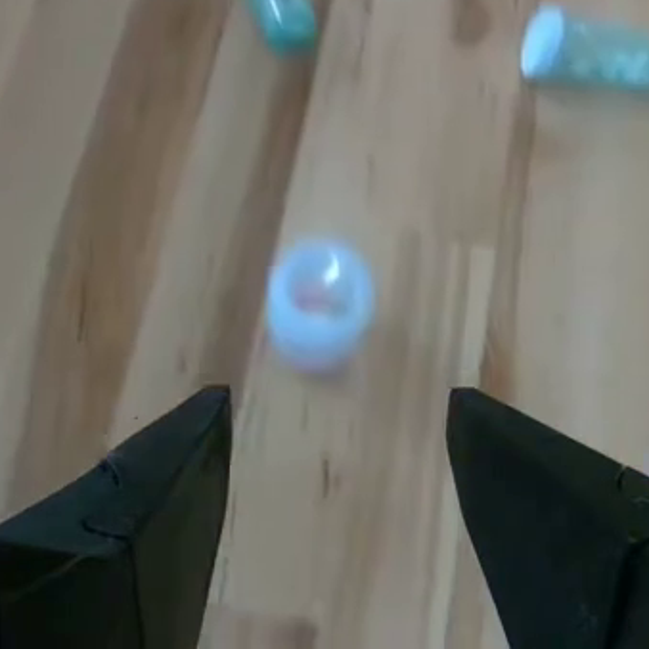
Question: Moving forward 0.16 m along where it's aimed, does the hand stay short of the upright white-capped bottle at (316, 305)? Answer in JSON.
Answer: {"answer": false}

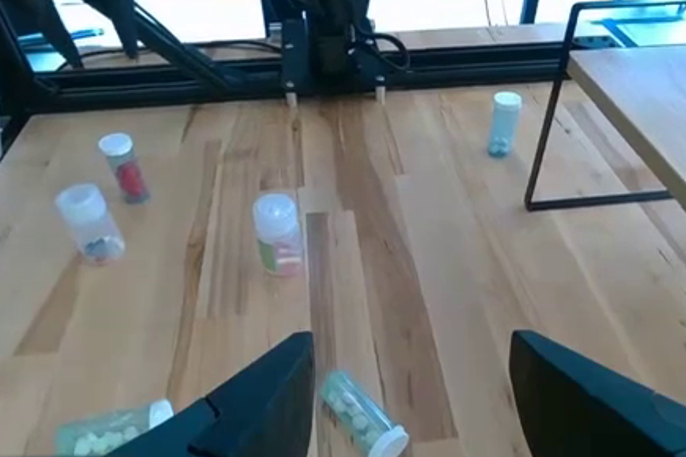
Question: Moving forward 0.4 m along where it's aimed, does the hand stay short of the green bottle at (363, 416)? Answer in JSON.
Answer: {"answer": false}

